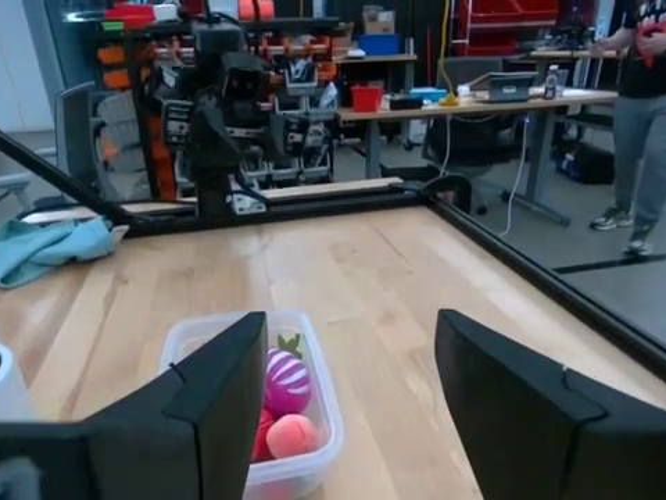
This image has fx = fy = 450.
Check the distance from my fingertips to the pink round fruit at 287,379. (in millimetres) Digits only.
231
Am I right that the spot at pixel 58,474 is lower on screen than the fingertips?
yes
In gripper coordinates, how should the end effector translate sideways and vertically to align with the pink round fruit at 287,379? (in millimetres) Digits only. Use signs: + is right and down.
(-23, 146)
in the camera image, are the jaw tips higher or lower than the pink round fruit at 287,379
higher
